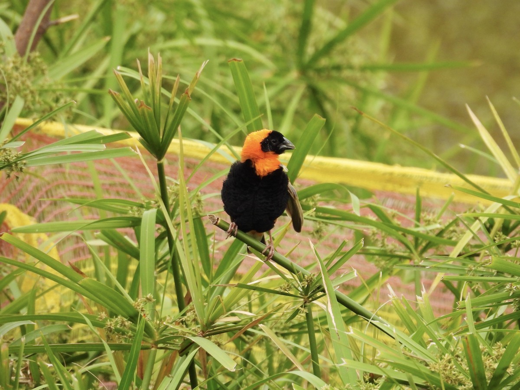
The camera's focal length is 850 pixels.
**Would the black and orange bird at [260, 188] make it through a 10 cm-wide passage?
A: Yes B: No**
A

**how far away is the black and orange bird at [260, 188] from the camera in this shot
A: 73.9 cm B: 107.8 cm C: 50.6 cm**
A

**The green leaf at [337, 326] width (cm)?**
1.1 cm

